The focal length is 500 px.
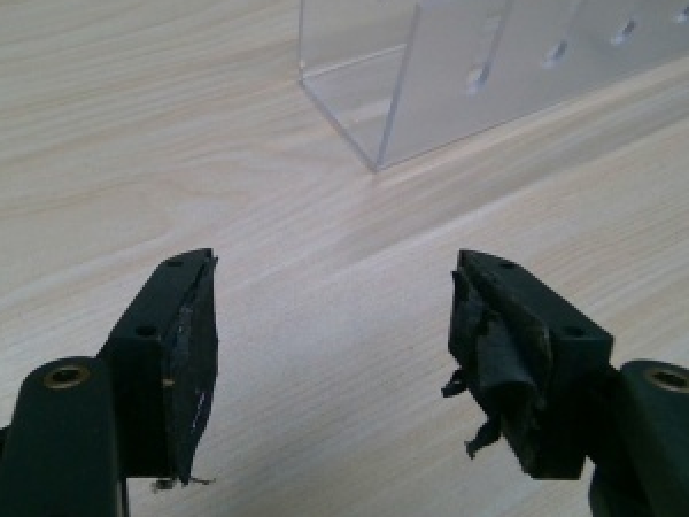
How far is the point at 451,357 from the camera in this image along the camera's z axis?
0.161 metres

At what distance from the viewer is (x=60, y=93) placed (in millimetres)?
207

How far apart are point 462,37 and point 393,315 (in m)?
0.092

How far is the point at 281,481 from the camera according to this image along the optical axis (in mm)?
133

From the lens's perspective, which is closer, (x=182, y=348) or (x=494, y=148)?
(x=182, y=348)

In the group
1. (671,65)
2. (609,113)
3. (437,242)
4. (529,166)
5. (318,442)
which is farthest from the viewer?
(671,65)

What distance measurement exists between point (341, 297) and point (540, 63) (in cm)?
12.2

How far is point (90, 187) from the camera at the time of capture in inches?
7.10

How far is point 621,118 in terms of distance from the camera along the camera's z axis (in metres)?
0.241

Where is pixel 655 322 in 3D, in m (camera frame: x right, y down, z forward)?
(0.105, 0.022, 0.179)

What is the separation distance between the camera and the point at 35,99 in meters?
0.203

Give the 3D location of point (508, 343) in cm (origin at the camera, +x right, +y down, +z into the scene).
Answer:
(2.7, 1.4, 8.5)

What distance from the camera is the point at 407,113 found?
0.598 feet

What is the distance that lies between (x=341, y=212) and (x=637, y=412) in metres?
0.134

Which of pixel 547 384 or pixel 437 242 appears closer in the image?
pixel 547 384

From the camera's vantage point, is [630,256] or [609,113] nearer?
[630,256]

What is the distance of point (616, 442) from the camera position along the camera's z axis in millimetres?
71

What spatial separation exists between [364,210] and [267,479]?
0.101 metres

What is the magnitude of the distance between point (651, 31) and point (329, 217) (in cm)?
16.5

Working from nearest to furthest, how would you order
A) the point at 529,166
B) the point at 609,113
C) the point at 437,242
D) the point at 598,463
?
the point at 598,463 < the point at 437,242 < the point at 529,166 < the point at 609,113

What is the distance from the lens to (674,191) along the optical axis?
217 millimetres

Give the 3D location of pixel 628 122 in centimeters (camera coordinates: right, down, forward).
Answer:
(12.8, -6.1, 23.9)

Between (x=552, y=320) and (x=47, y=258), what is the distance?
157 mm
